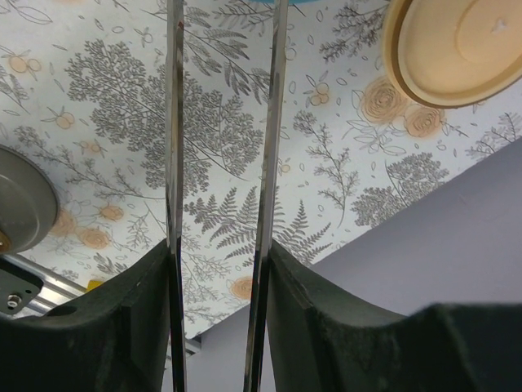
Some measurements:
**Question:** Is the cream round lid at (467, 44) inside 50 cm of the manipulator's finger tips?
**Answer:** yes

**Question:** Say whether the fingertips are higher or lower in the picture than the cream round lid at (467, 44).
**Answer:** lower

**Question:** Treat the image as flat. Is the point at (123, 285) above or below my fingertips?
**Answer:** below

